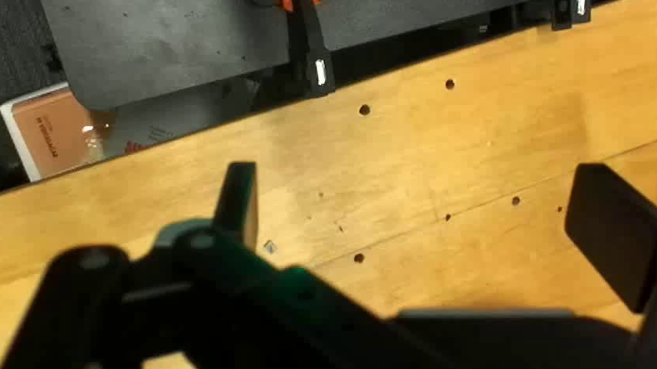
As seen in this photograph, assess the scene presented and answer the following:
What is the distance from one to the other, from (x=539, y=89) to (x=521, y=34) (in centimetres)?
5.3

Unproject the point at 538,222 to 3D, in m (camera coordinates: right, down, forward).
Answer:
(0.200, 0.036, 0.557)

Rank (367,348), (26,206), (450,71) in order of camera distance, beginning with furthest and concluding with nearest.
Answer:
(450,71), (26,206), (367,348)

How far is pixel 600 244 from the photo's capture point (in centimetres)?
14.8

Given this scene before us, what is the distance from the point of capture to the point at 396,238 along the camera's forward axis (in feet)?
1.714

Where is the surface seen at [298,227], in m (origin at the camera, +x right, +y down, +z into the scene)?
(-0.026, 0.037, 0.499)

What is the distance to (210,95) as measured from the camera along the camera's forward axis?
1.747 feet

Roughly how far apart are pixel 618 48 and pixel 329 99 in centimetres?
28.5

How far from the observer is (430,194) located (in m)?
0.524

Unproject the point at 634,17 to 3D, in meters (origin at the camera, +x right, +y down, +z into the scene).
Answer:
(0.291, -0.160, 0.550)

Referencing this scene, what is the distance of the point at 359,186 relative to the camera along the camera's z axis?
50.6 cm

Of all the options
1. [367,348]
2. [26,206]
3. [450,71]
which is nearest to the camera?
[367,348]

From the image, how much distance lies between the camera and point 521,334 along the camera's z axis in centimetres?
9.4

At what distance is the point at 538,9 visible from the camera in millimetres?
535

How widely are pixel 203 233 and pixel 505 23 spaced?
49.4 cm

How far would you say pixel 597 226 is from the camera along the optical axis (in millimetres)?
149

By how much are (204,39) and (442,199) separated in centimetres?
25.2

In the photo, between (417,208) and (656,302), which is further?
(417,208)

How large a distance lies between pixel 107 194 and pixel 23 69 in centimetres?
91.1

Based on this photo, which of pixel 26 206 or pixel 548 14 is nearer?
pixel 26 206

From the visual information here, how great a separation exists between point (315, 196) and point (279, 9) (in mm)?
161

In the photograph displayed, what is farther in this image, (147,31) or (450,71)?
(450,71)

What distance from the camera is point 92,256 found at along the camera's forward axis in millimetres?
105
